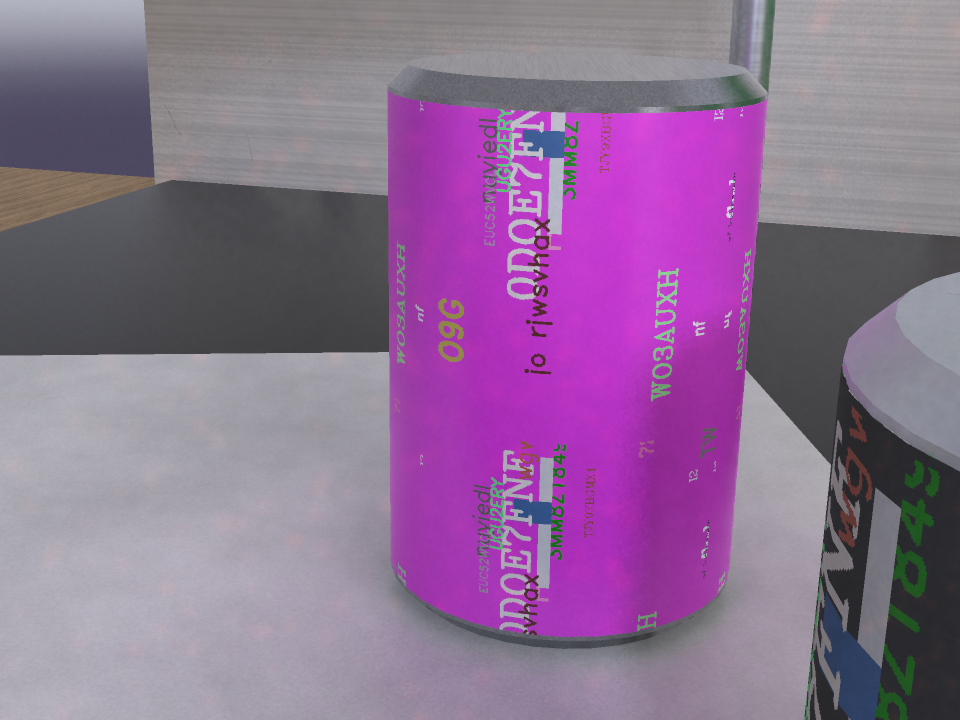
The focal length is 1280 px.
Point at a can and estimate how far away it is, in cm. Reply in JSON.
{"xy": [568, 337], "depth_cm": 22.9}
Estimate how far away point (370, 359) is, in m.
0.430
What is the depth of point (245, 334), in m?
0.490
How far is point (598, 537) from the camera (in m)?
0.241
